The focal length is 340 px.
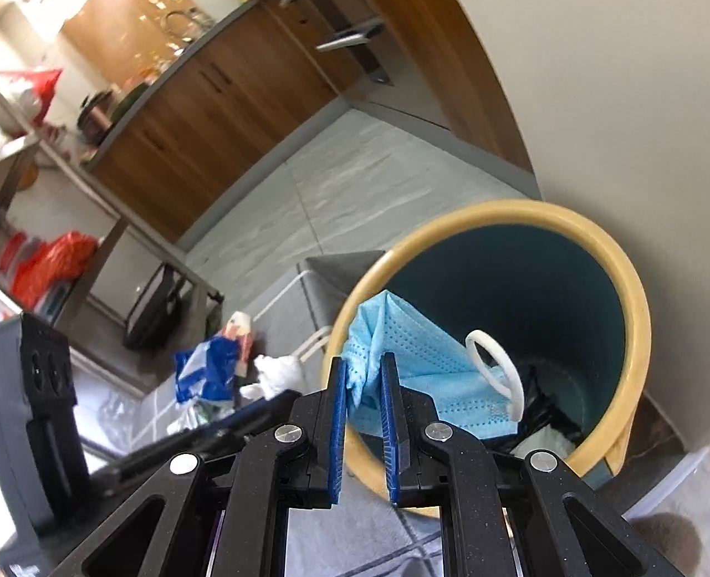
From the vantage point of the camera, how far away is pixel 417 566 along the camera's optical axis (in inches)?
7.53

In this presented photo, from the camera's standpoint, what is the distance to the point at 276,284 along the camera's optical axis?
49.5 cm

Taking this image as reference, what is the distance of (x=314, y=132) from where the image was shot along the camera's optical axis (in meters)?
1.59

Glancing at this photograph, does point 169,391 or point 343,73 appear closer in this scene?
point 169,391

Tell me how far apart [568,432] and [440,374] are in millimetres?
316

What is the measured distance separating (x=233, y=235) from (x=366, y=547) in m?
1.43

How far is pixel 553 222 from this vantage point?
0.24 metres

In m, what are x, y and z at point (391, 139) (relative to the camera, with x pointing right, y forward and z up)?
(0.123, 1.102, 0.516)

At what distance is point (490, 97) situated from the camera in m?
0.44

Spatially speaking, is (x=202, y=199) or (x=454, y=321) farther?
(x=202, y=199)

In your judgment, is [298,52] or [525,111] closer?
[525,111]

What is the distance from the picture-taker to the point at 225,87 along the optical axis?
133.2 centimetres

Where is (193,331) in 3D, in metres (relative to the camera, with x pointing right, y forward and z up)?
(-0.453, 0.882, -0.120)

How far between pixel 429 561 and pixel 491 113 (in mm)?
590

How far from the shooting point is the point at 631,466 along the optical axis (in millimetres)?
268

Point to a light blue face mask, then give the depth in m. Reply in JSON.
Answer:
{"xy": [420, 372], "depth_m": 0.120}

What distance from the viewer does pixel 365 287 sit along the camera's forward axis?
12.80 inches

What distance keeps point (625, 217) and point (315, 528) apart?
35.2 centimetres
